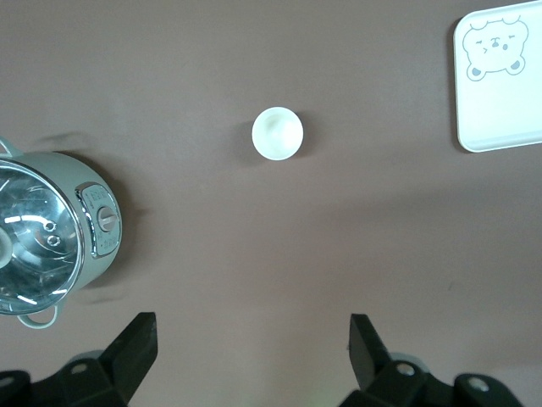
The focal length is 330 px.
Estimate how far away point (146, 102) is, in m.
0.564
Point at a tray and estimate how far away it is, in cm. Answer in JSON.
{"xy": [500, 76], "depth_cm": 53.6}
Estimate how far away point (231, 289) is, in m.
0.627
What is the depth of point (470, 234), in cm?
59.2
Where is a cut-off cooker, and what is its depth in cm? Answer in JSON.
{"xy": [51, 237], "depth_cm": 55.0}
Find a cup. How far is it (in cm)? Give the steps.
Position in the image: (277, 133)
Edges: (277, 107), (277, 160)
Size in pixels = 160 - 107 = 53 px
Actual size: about 8.1 cm
Depth = focal length * actual size / size in pixels = 330 * 8.1 / 53 = 50.4 cm
